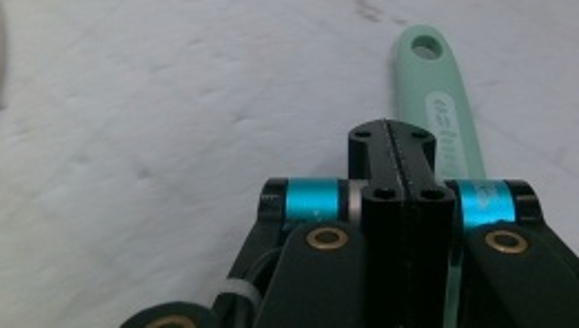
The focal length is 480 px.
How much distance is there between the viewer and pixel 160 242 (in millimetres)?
109

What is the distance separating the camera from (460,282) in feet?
0.23

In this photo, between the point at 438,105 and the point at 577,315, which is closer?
the point at 577,315

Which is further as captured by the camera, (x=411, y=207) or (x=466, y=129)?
(x=466, y=129)

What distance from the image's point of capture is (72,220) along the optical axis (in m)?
0.11

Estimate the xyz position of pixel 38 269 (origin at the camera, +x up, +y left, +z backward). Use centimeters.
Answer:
(-2.2, 5.2, -10.7)

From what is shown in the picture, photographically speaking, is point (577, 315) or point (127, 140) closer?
point (577, 315)

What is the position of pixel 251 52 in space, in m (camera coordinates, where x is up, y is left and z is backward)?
(0.030, 0.010, -0.129)

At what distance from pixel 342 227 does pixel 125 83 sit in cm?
7.8

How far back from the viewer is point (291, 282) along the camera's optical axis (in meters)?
0.06

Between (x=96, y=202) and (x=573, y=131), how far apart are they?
118 mm

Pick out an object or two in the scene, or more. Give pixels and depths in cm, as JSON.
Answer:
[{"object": "mint-green handle", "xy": [440, 111], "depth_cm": 10.1}]

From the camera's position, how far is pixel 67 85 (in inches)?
4.92

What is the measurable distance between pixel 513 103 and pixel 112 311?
0.351 ft

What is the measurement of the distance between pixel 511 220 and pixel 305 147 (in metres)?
0.06

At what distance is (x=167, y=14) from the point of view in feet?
0.44

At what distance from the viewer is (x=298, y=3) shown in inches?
5.32

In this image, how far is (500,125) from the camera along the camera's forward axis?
4.68 inches
